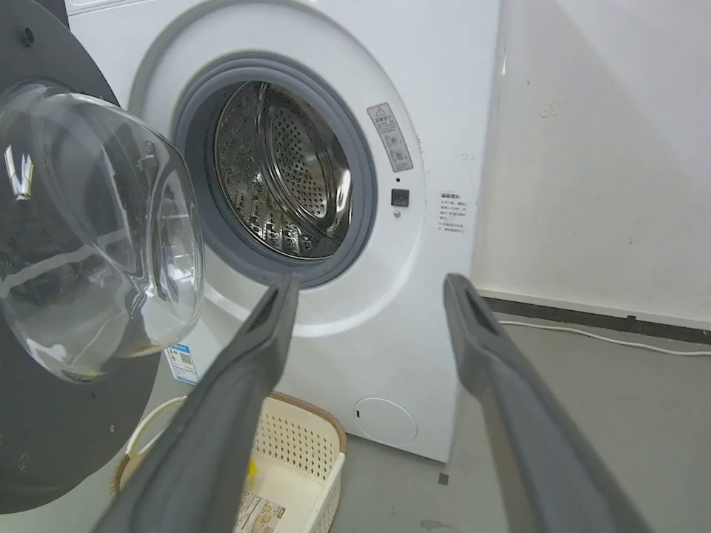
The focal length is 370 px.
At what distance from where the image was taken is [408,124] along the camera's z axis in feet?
1.345

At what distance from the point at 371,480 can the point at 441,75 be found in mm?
626

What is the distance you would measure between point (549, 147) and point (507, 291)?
0.394m

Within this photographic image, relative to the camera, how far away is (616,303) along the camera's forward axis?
91.4 cm

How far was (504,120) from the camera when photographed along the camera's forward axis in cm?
83.1

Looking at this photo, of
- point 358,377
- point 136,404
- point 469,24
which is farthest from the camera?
point 358,377

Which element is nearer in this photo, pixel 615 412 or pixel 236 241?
pixel 236 241

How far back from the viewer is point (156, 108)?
0.537 metres

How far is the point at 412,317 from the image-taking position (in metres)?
0.503

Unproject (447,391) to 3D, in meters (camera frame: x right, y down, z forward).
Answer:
(0.137, 0.185, 0.540)

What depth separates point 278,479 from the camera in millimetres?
625

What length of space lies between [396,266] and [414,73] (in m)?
0.235

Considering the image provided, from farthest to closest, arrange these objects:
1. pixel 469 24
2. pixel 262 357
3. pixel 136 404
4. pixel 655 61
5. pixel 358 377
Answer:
pixel 655 61 → pixel 358 377 → pixel 136 404 → pixel 469 24 → pixel 262 357

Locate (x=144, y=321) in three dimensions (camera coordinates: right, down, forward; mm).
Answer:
(-210, 55, 364)

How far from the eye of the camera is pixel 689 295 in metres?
0.841

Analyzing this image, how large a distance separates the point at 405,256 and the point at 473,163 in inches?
5.95

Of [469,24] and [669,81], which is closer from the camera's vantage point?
[469,24]

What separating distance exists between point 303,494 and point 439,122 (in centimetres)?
60.1

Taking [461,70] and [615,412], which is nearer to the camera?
[461,70]

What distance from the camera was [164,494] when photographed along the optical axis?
2.19 inches

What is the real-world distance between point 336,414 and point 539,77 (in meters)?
0.810

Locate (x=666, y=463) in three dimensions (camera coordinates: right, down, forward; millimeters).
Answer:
(551, 350, 617)

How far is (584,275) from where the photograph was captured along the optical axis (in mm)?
916
